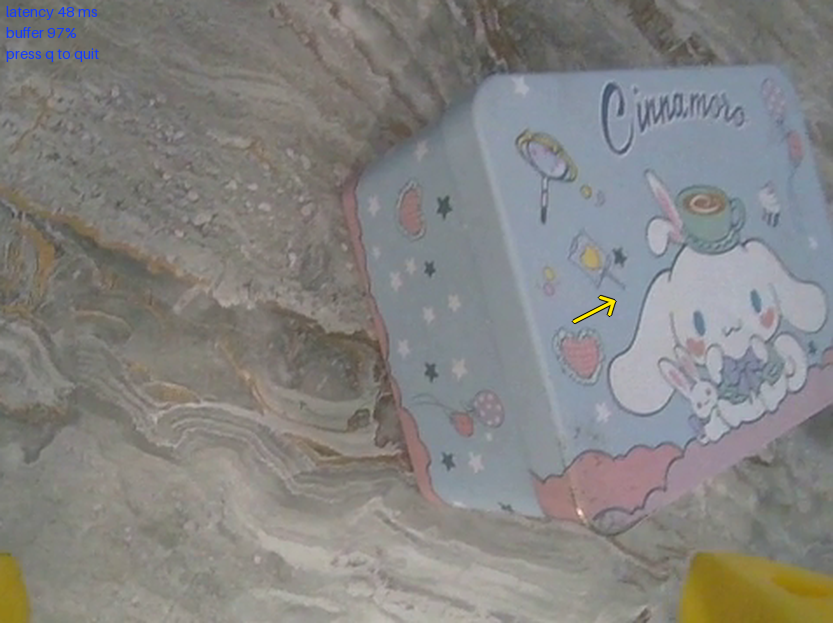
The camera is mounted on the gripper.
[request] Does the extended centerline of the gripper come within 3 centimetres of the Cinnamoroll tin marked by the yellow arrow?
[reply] nope
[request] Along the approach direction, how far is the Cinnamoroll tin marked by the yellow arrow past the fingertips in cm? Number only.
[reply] 11.2
